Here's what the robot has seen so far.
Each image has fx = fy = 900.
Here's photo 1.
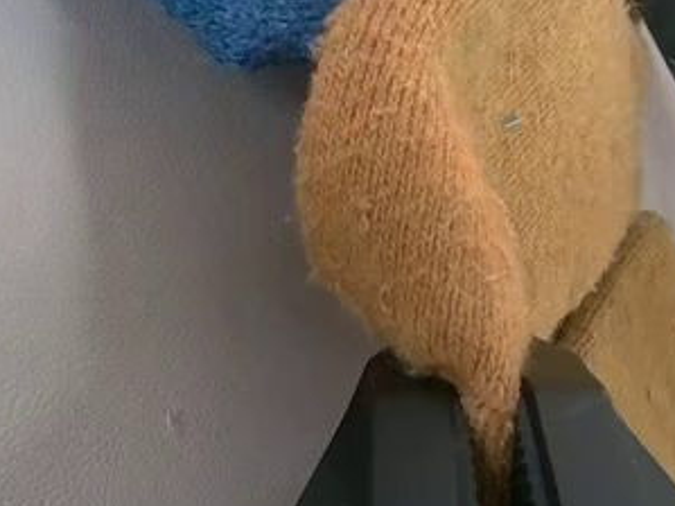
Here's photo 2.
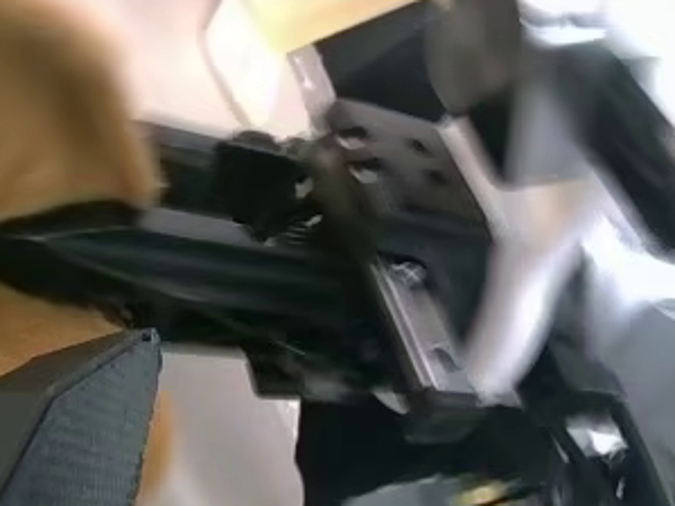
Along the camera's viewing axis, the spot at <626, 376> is 22cm out.
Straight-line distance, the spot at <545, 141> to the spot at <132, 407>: 10cm.
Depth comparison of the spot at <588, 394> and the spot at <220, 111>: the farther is the spot at <220, 111>.
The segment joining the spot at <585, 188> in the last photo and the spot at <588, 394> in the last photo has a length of 6cm.
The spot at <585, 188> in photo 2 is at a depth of 17cm.
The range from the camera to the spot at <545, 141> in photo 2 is 16cm.
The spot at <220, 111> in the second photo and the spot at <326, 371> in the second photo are 21cm apart.
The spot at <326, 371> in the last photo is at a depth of 18cm.
